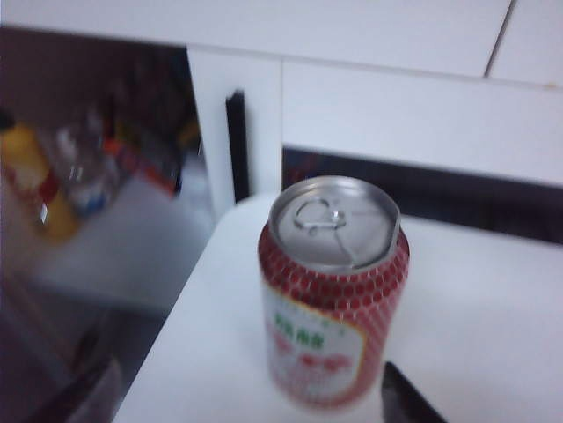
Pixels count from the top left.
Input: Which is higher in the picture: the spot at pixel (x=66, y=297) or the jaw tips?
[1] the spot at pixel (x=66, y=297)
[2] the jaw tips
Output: 1
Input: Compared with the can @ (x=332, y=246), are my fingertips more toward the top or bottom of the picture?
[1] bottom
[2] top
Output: 1
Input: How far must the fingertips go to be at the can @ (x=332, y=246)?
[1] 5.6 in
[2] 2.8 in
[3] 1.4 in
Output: 2
